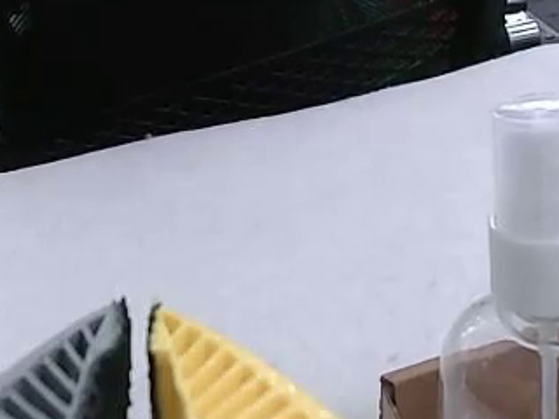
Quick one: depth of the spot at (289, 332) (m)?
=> around 0.322 meters
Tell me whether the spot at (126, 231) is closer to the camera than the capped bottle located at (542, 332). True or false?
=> false
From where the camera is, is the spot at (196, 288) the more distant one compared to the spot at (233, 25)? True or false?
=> false
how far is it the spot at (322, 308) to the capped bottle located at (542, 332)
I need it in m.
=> around 0.161 meters
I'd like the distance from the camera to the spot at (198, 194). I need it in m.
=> around 0.390 meters
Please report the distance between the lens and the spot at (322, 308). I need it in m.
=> around 0.331 meters
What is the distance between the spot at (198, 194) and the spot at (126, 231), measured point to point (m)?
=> around 0.042 meters
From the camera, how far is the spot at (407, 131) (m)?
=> around 0.420 meters
